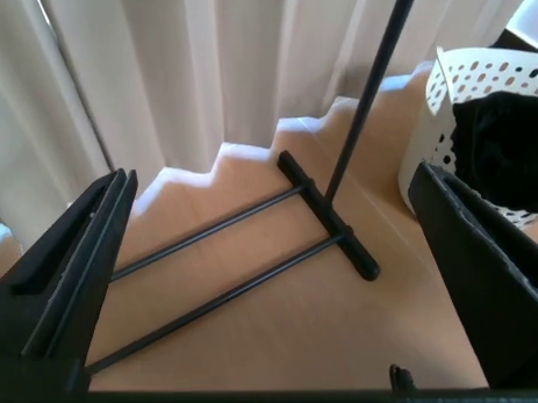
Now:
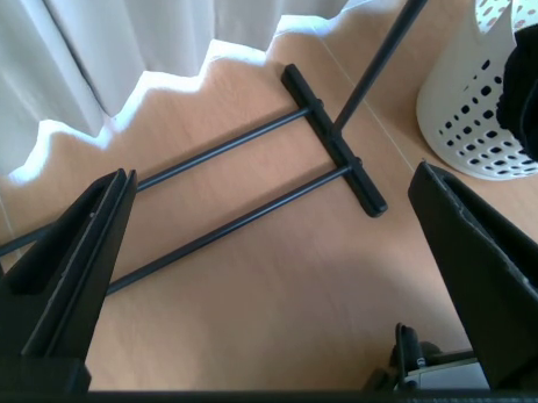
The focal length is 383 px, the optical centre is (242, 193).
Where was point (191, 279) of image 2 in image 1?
[199, 343]
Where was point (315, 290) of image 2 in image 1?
[318, 352]
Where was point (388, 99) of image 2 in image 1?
[373, 177]
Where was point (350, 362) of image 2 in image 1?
out of view
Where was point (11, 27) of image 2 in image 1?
[59, 124]
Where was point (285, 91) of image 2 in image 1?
[281, 174]
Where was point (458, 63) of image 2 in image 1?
[423, 141]
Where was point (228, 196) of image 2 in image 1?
[233, 266]
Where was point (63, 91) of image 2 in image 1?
[93, 175]
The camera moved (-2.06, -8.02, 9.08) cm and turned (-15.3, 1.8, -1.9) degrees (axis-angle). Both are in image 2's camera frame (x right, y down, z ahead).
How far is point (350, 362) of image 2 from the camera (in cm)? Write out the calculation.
In image 1: out of view, so can't triangulate
Estimated depth ≈ 72.0 cm
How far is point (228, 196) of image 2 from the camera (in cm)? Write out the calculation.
In image 1: (233, 266)
Lens distortion: small
With the camera's turn undone = (233, 266) rotated by (15.3, -1.8, 1.9) degrees = (220, 162)
Disparity in y = 162 − 196 = -34 px
Pixels from centre = 162 − 193 = -31 px
Depth = (focal length × move down − pixels from centre × move ahead) / disparity = (383 × (-8.02) − (-31) × 9.08) / (-34) = (-3071.66 − (-281.48)) / (-34) = -2790.18 / (-34) = 82.1 cm
